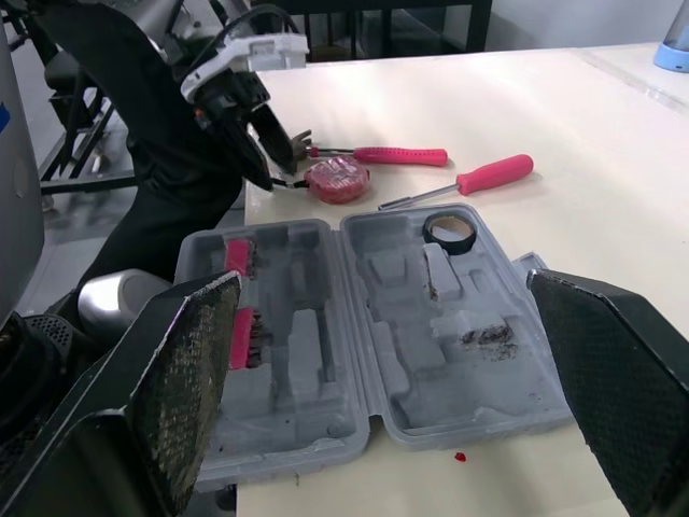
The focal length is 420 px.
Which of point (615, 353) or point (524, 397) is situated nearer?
point (615, 353)

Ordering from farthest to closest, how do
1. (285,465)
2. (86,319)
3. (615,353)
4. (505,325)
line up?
(86,319), (505,325), (285,465), (615,353)

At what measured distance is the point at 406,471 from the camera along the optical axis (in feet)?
0.73

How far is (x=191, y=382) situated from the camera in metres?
0.07

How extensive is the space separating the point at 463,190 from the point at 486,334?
182 mm

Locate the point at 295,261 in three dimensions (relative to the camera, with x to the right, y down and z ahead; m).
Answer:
(-0.039, 0.002, 0.332)

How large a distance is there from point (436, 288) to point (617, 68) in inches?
25.43

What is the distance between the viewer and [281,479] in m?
0.22

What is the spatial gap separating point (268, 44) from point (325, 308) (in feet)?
0.69

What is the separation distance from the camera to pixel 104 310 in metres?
0.40

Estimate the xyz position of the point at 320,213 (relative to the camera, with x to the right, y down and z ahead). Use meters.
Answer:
(-0.024, -0.042, 0.404)

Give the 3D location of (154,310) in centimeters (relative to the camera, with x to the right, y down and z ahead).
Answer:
(-3.1, 0.8, 6.9)

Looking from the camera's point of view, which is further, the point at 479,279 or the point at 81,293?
the point at 81,293

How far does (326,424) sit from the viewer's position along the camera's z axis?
0.772 feet

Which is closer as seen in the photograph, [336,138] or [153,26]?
[153,26]

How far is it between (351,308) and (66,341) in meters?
0.24

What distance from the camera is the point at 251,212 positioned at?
0.41 meters

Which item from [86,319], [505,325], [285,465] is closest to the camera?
[285,465]

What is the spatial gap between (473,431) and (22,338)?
1.033ft

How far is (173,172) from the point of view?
0.84 metres

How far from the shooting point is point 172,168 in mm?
831

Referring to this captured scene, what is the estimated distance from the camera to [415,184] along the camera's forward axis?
1.438 feet

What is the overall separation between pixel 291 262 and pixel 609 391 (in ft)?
0.90
